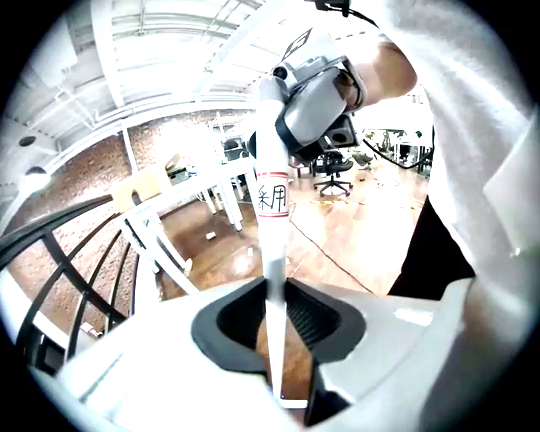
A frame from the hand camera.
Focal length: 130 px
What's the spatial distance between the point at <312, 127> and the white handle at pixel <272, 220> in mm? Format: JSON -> {"value_mm": 74}
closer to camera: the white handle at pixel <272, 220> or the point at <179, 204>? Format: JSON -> {"value": "white handle at pixel <272, 220>"}
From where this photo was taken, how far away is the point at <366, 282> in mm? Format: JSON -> {"value_mm": 675}
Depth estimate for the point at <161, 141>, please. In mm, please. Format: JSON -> {"value_mm": 2320}
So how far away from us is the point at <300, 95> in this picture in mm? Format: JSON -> {"value_mm": 71}
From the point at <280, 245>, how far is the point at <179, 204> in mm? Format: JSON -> {"value_mm": 3972}
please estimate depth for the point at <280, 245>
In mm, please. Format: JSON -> {"value_mm": 99}
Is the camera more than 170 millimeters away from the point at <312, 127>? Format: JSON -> {"value": false}
